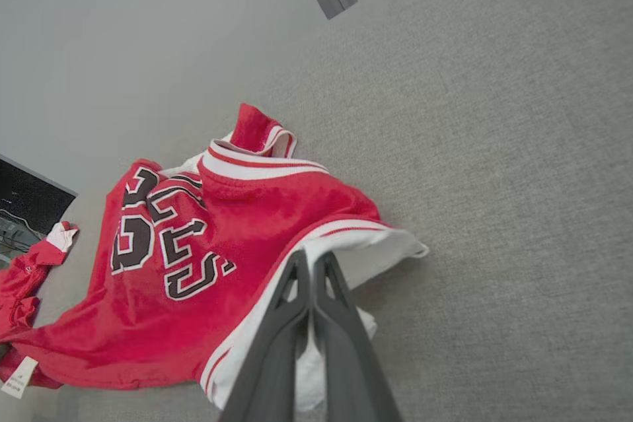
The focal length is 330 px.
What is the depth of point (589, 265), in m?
0.136
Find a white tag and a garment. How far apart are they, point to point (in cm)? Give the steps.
White tag: pixel (15, 384), depth ≈ 26.0 cm
Garment: pixel (209, 219), depth ≈ 22.9 cm
Offset across the image ≈ 22.1 cm
Depth offset = 26.0 − 22.9 = 3.1 cm
Total distance = √(offset across the image² + depth offset²) = √(22.1² + 3.1²) = 22.3 cm
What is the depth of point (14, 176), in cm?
159.7
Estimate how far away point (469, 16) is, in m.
0.239
